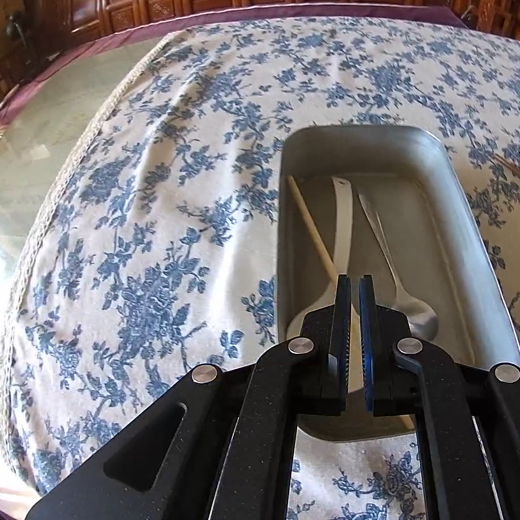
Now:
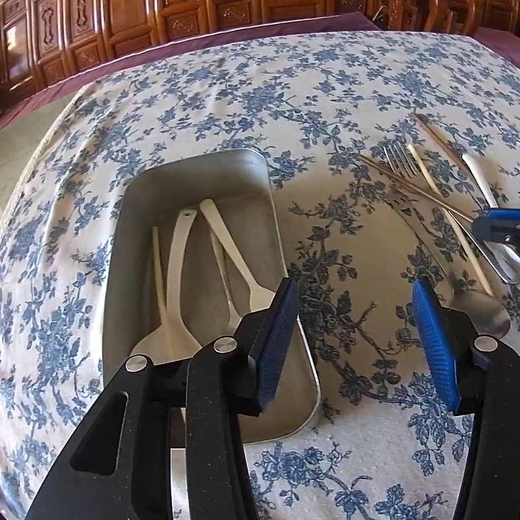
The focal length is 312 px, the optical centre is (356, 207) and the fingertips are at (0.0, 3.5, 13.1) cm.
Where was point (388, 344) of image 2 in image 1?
out of view
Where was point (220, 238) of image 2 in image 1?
[366, 211]
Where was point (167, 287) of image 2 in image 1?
[334, 257]
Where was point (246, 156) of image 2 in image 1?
[416, 135]
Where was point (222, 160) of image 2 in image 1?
[388, 134]
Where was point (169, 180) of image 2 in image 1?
[326, 144]
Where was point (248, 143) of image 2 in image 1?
[387, 121]
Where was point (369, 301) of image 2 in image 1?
[515, 290]
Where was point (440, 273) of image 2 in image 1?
out of view
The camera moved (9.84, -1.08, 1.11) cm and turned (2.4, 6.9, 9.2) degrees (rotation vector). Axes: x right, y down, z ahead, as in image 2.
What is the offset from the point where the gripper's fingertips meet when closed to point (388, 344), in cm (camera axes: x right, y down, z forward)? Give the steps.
In image 1: out of view, so can't triangulate
Depth by eye ≈ 19.4 cm
Right of the camera ≈ 2.2 cm
Down from the camera ≈ 9.2 cm
From the fingertips = (right, down, depth) - fingertips = (2.2, 9.2, 19.4) - (0.0, 3.5, 13.1) = (2.2, 5.7, 6.3) cm
Would the fingertips close on that exact spot? no
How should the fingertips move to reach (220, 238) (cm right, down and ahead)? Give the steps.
In image 1: (366, 211)
Lens distortion: too large to triangulate
Depth by eye ≈ 23.1 cm
Right of the camera ≈ -10.8 cm
Down from the camera ≈ 2.5 cm
From the fingertips = (right, down, depth) - fingertips = (-10.8, 2.5, 23.1) - (0.0, 3.5, 13.1) = (-10.8, -1.0, 10.0) cm
Would the fingertips close on that exact spot? no
